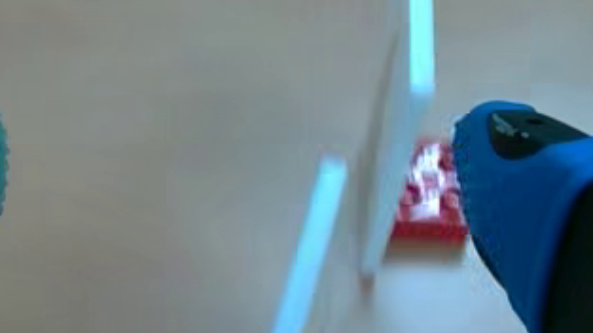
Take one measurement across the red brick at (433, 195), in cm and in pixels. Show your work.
Actual size ≈ 4.1 cm
Opposite edges: (428, 242), (441, 139)
Size in pixels = √((441 − 428)² + (242 − 139)²) = 104 px
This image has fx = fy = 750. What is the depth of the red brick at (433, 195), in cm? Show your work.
Distance from the camera = focal length × actual size / size in pixels = 750 × 4.1 / 104 = 29.6 cm
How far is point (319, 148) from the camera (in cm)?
30.2
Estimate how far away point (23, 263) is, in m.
0.274
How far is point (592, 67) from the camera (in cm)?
32.6
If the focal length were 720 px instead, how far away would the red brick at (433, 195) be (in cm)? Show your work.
Distance from the camera = focal length × actual size / size in pixels = 720 × 4.1 / 104 = 28.4 cm
